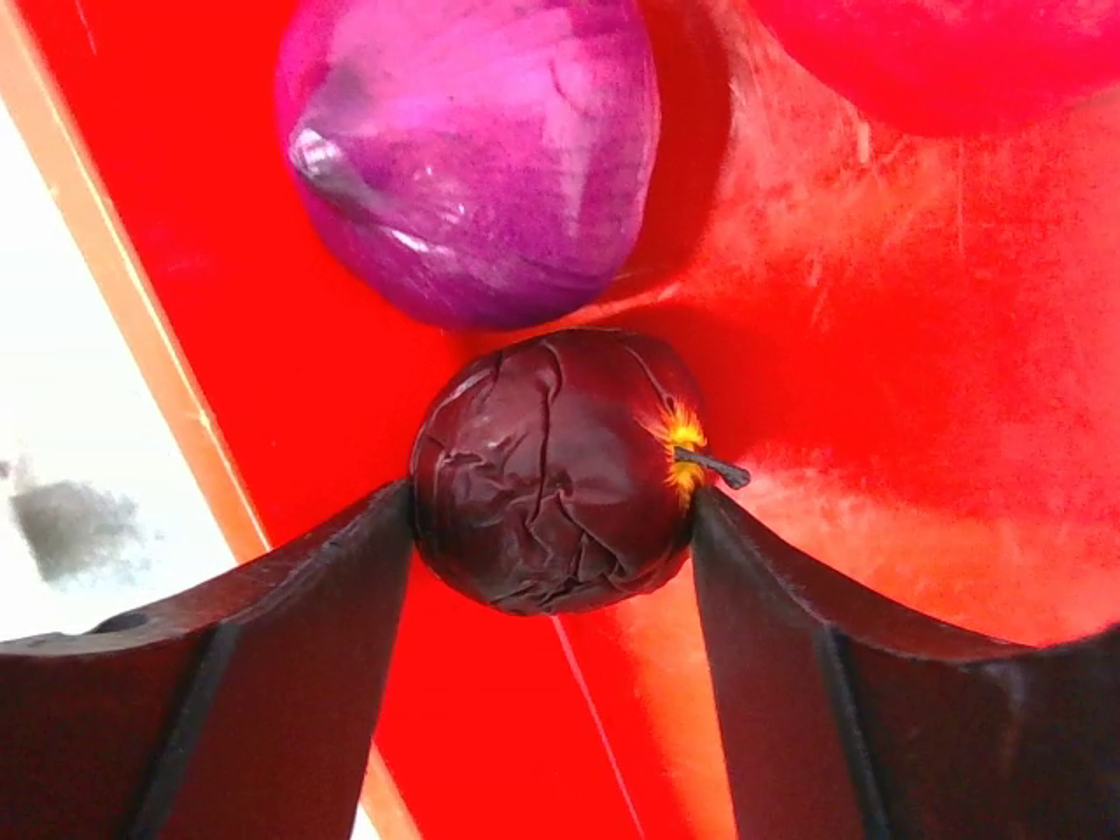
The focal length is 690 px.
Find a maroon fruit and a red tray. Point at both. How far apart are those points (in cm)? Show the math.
Maroon fruit: at (543, 464), depth ≈ 12.3 cm
Red tray: at (840, 403), depth ≈ 15.8 cm
Offset across the image ≈ 6.8 cm
Depth offset = 15.8 - 12.3 = 3.5 cm
Straight-line distance = √(offset across the image² + depth offset²) = √(6.8² + 3.5²) = 7.6 cm
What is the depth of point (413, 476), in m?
0.138
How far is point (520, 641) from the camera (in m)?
0.194
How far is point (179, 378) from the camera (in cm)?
12.5
